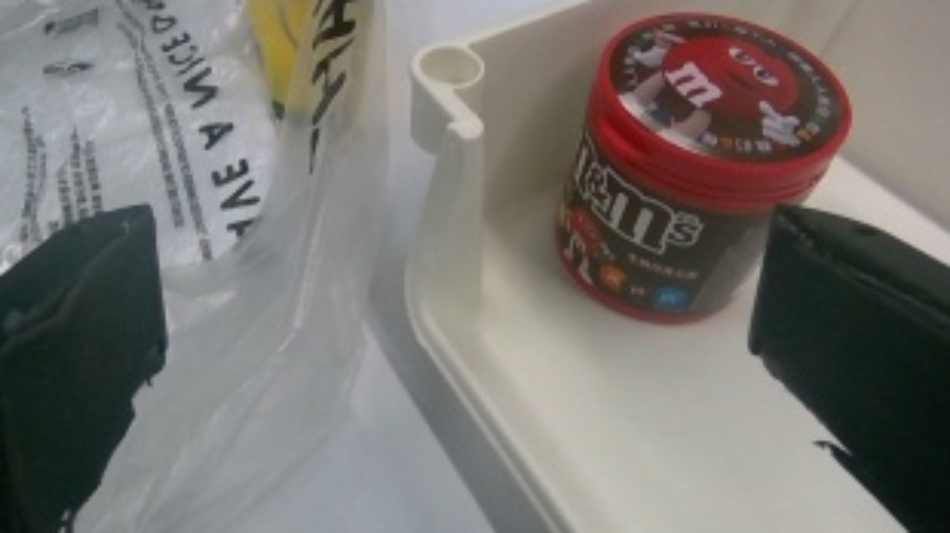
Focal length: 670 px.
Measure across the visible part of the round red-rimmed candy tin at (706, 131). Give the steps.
Physical size ≈ 9.2 cm
Edges: (619, 306), (759, 27)
Size in pixels = √((759 - 619)² + (306 - 27)²) = 312 px
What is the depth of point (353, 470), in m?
0.182
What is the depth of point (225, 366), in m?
0.158
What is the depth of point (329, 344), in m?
0.165
